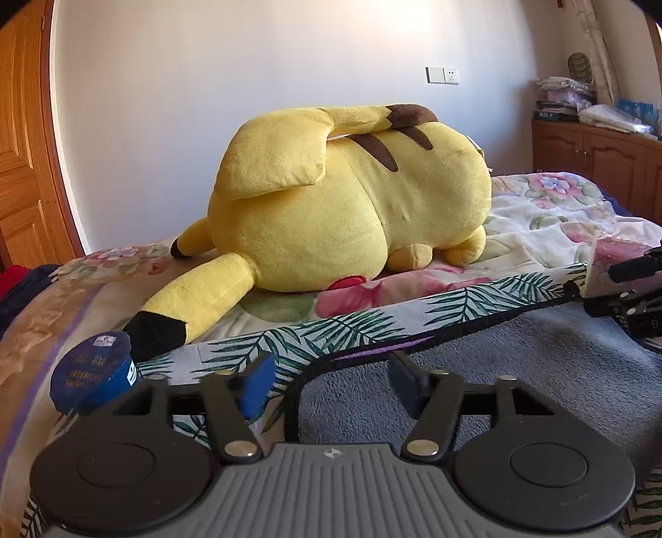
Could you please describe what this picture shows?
A large yellow plush toy with brown stripes lies on a bed with floral and leaf-patterned bedding, with a grey cloth and a round blue item nearby and a dark gripper in the foreground.
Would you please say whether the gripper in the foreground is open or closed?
It is open.
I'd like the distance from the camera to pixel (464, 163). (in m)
0.340
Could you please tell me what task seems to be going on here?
Items on a bed seem to be being handled or tidied, though the exact task isn't clear.
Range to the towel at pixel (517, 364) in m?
0.179
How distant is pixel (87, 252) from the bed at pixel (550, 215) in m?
1.837
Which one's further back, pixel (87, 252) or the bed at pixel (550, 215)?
pixel (87, 252)
